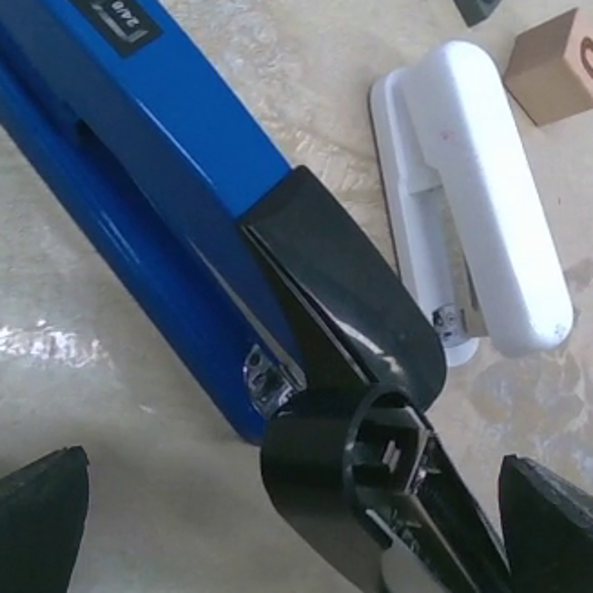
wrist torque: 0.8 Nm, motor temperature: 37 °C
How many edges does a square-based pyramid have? Eight edges
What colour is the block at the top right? Light brown
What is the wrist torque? 0.8 Nm
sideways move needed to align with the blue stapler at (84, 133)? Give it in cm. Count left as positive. 4.9
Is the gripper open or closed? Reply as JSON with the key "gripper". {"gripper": "open"}
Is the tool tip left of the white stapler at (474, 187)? Yes
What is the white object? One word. Stapler
